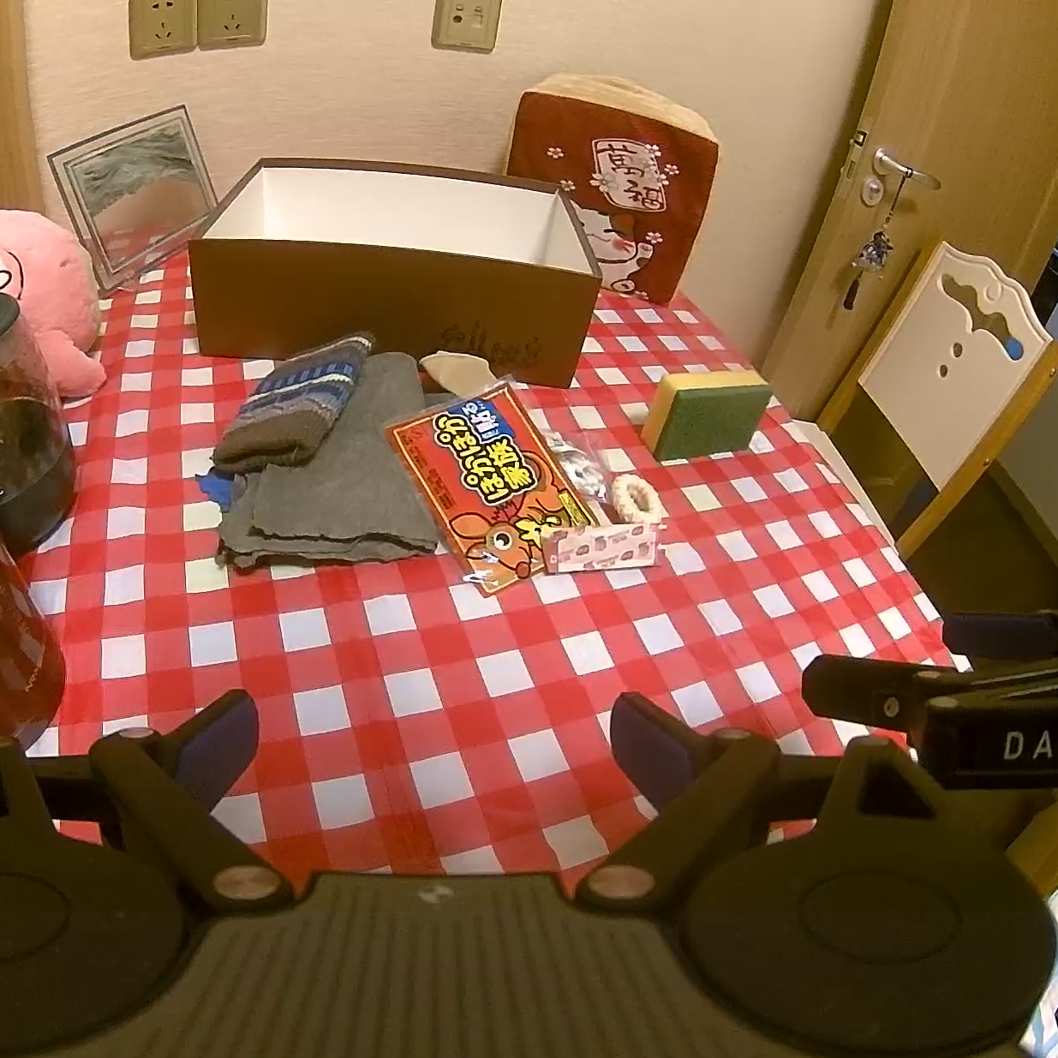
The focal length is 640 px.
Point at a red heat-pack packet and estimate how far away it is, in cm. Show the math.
Position in the image: (489, 481)
Edge pixels: (442, 408), (545, 563)
Apparent size = √((545 - 442)² + (563 - 408)²) = 186 px
Real size ≈ 13.7 cm
Depth = focal length × real size / apparent size = 640 × 13.7 / 186 = 47.1 cm
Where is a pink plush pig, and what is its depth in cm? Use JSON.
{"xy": [18, 275], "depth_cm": 40.0}
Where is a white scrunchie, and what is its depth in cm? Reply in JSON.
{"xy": [636, 499], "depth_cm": 48.0}
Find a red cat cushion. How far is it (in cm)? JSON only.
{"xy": [613, 206], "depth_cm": 63.8}
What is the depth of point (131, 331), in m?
0.56
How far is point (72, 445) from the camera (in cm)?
41.5
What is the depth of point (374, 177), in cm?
63.4
